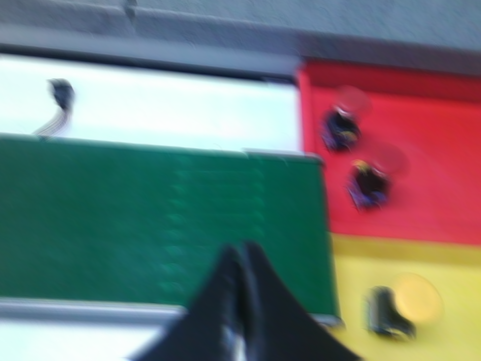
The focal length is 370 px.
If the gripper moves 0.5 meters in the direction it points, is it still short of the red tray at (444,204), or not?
No.
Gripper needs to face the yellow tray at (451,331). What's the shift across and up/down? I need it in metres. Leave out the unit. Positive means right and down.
(0.199, 0.196)
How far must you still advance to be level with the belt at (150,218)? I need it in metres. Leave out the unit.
0.186
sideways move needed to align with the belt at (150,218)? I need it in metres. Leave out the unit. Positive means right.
-0.080
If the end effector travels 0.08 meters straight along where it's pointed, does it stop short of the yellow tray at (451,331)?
Yes.
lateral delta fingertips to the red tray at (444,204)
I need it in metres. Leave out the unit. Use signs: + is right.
0.234
